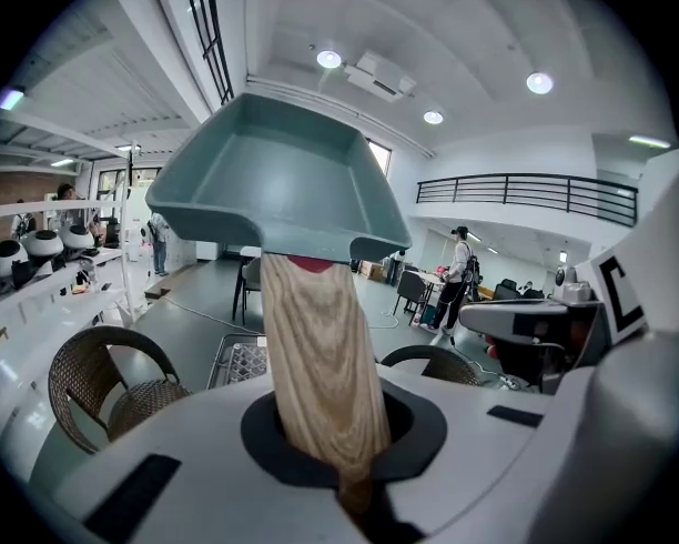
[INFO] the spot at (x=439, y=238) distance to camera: 20.3 feet
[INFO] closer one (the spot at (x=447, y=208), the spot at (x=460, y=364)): the spot at (x=460, y=364)
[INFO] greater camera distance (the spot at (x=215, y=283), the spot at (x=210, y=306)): the spot at (x=215, y=283)
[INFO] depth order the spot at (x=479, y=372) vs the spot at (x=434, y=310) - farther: the spot at (x=434, y=310)
